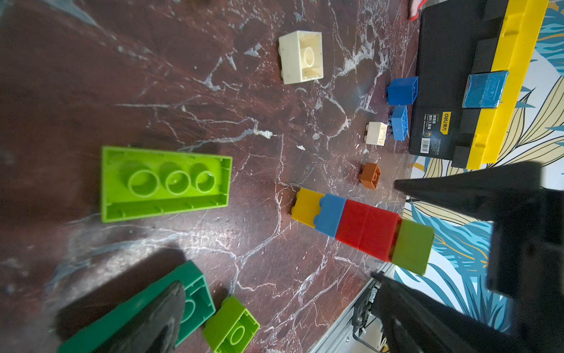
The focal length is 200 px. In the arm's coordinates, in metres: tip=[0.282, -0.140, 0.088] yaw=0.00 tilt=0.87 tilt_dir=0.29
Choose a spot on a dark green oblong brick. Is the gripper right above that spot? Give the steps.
Dark green oblong brick: pixel (195, 290)
Going straight down, the gripper lands at: (205, 233)
Offset right in the picture ≈ -0.020 m
Offset up in the picture ≈ -0.020 m
Picture right, in the arm's axes = (cos(yaw), sin(yaw)) = (cos(0.00), sin(0.00)) = (1.000, 0.000)
Picture up, in the arm's axes = (-sin(yaw), cos(yaw)) = (0.000, 1.000)
Move = offset right × picture right + offset up × picture up = -0.020 × (1.000, 0.000) + (-0.020) × (0.000, 1.000) = (-0.020, -0.020) m
Target = tip + move = (0.282, -0.140) + (-0.020, -0.020) = (0.262, -0.160) m
Length of the move = √((-0.020)² + (-0.020)²) = 0.028 m
Lined up (within 0.02 m)? 0.028 ≥ 0.02, so no
